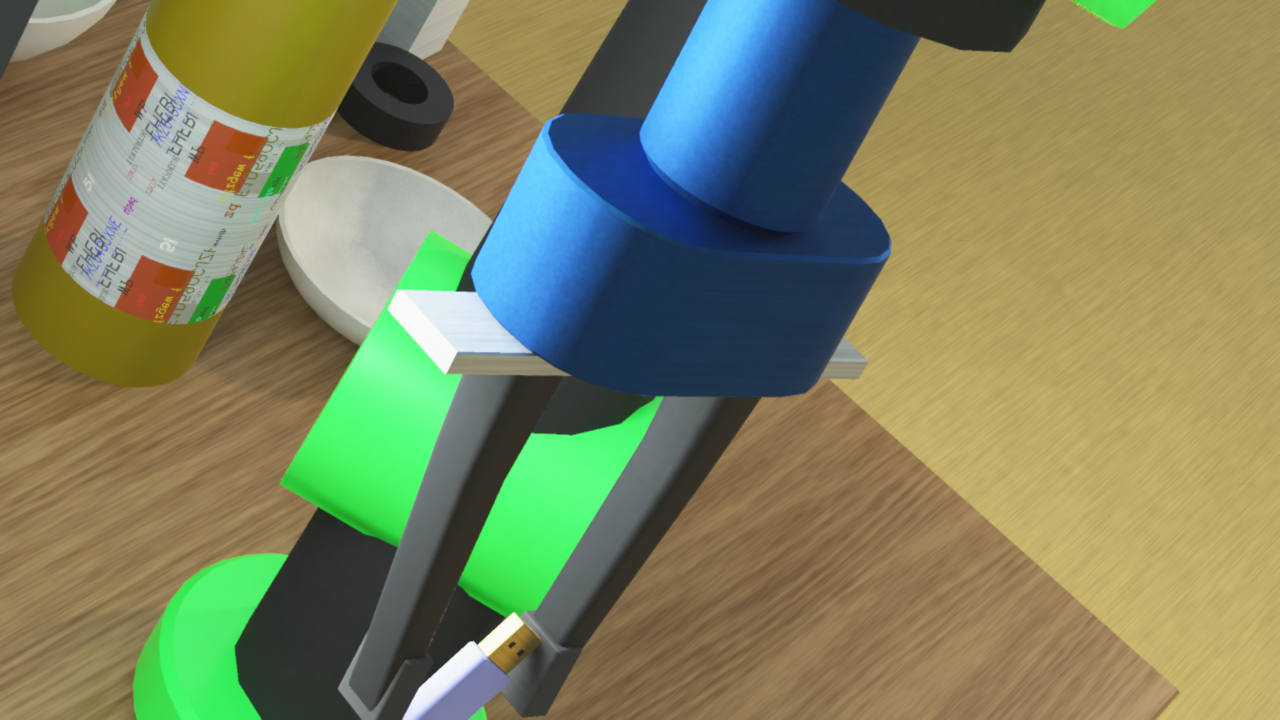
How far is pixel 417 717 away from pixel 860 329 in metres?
2.15

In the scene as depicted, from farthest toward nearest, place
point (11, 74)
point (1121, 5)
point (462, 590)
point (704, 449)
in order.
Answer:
point (11, 74) → point (462, 590) → point (704, 449) → point (1121, 5)

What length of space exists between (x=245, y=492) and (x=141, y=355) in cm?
7.4

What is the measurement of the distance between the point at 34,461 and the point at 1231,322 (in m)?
2.10

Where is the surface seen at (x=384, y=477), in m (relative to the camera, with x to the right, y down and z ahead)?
(-0.091, 0.042, 1.123)

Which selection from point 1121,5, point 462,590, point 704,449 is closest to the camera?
point 1121,5

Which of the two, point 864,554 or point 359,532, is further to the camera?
point 864,554

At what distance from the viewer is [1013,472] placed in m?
2.84

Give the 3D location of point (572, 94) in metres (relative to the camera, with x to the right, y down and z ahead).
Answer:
(-0.023, -0.092, 1.100)

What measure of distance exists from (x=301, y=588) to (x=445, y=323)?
537 mm

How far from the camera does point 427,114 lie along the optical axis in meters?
1.60

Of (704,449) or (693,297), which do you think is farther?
(704,449)

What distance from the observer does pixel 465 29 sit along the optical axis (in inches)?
115.15

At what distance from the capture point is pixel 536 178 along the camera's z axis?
0.68 meters

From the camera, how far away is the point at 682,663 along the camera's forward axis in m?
1.42

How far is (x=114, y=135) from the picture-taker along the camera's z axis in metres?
1.31

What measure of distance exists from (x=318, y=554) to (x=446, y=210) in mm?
383

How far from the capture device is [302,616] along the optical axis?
119.5 centimetres

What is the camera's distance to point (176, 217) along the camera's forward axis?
1.31 meters

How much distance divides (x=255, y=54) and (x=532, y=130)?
423 mm

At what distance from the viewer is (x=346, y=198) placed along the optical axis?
59.85 inches

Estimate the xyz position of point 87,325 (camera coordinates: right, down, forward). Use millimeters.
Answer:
(-236, -15, 1351)

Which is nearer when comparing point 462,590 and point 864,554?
point 462,590
